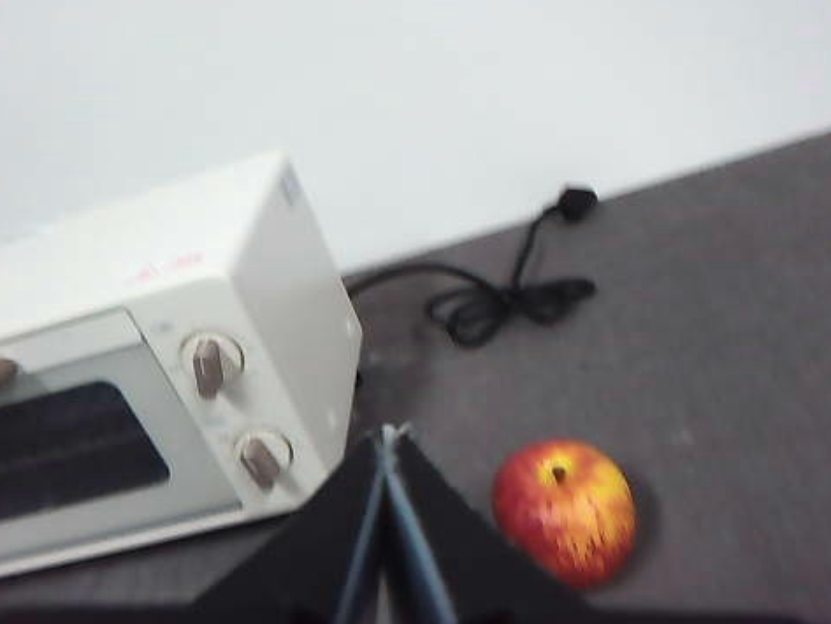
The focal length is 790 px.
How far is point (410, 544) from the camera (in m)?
0.099
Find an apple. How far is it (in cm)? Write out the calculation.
Location: (563, 505)
Edge pixels: (510, 459), (629, 554)
Apparent span = √((629 - 510)² + (554 - 459)²) = 152 px
Actual span ≈ 7.7 cm
Distance = focal length · actual span / apparent span = 790 · 7.7 / 152 = 40.0 cm
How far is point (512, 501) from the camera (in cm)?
42.1
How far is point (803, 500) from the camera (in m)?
0.431
